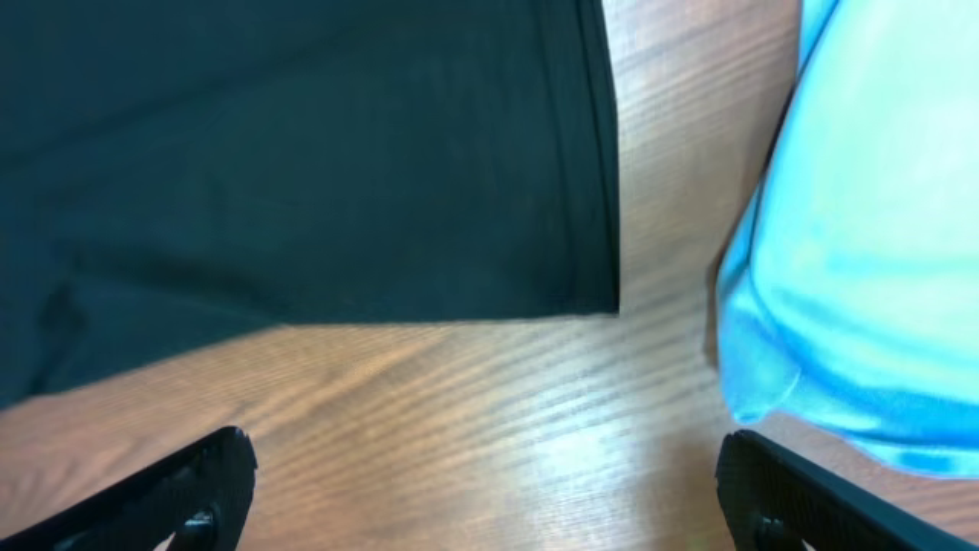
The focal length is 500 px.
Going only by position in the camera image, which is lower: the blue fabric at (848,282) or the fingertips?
The fingertips.
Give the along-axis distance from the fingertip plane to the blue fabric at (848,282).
12.3 centimeters.
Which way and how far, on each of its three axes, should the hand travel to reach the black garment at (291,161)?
Left by 10.6 centimeters, up by 1.5 centimeters, forward by 19.6 centimeters.
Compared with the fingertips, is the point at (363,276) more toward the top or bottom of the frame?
Top.
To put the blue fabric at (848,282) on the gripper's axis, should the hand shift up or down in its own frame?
Down.
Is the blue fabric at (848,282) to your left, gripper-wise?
No.
